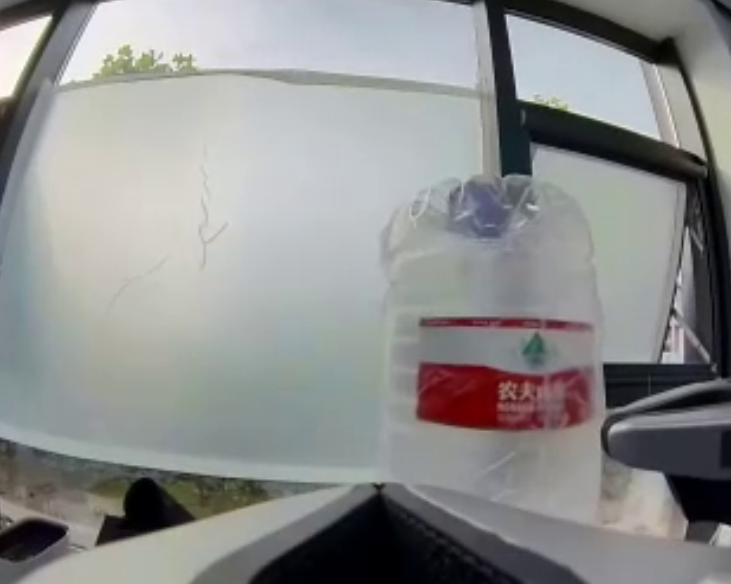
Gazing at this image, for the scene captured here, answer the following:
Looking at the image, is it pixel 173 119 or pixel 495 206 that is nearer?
pixel 495 206

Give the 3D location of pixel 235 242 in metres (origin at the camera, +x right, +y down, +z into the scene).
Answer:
(-0.373, -0.145, 1.000)

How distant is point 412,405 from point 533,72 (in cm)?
140.9

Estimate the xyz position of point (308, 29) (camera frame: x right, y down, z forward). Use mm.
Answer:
(-213, -957, 1152)

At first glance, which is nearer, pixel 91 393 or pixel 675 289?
pixel 91 393

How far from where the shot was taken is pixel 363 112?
108.5 centimetres

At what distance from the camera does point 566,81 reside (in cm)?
118.8

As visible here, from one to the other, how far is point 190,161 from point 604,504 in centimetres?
179.0

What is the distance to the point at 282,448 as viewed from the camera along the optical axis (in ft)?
2.998

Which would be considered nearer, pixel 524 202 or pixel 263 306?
pixel 524 202

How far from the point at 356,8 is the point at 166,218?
103.3 cm

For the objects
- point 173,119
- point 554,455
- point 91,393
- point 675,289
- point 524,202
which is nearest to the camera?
point 554,455

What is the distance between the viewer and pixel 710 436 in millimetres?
116

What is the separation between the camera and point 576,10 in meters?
1.221

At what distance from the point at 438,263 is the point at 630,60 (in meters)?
1.795

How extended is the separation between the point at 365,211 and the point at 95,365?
0.927 meters

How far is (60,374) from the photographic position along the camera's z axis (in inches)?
35.96

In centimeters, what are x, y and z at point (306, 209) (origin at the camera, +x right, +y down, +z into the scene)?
(-17.1, -24.0, 102.4)

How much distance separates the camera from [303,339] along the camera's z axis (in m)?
0.965

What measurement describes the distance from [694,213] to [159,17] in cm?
226.5

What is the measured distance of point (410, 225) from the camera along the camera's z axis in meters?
0.377

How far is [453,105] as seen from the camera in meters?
1.106

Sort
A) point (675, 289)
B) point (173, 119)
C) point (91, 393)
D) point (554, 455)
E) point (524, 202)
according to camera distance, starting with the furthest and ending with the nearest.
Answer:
point (675, 289)
point (173, 119)
point (91, 393)
point (524, 202)
point (554, 455)
